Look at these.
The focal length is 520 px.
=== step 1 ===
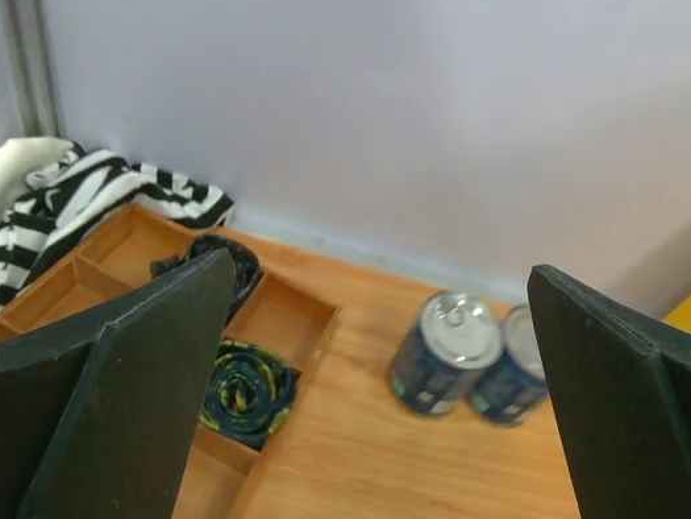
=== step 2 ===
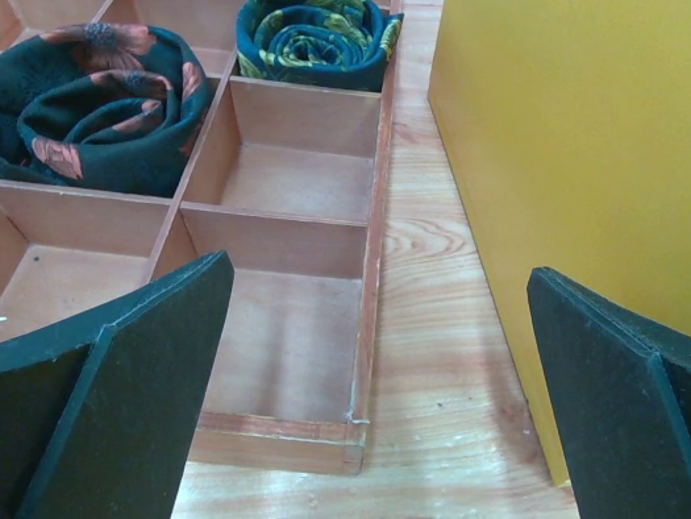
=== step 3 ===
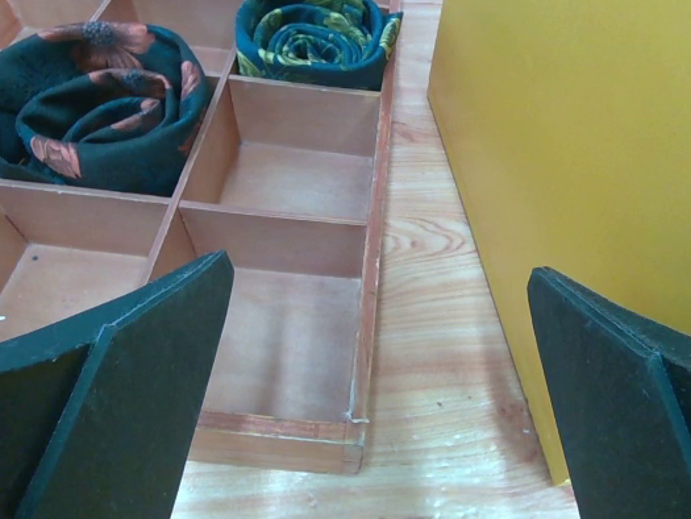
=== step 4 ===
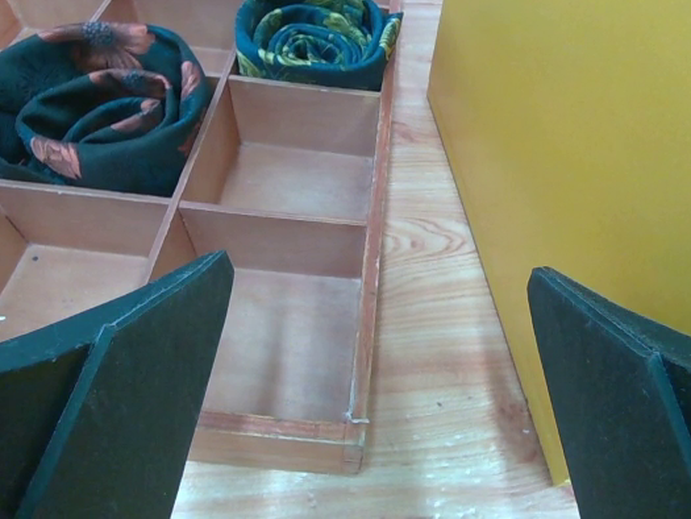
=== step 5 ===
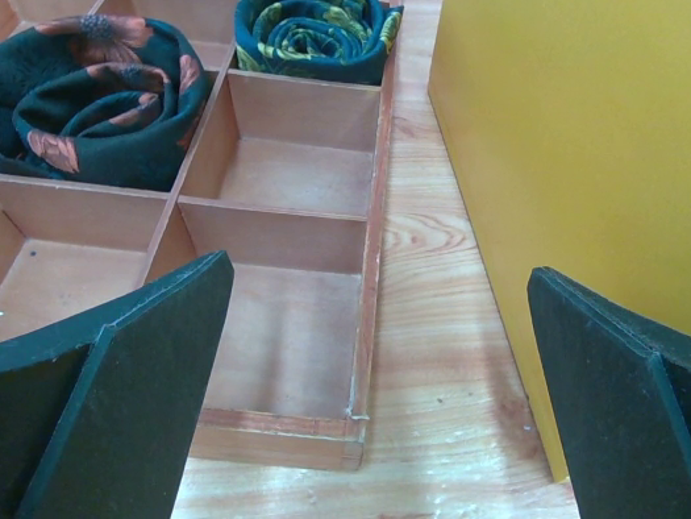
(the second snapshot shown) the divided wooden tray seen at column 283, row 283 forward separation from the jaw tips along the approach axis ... 4.9 cm
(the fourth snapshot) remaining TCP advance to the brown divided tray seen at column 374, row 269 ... 3.4 cm
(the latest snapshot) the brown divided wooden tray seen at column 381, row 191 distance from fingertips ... 8.5 cm
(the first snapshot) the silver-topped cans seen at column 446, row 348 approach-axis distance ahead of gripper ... 12.3 cm
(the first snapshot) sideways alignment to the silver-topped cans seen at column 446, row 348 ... right: 5.7 cm
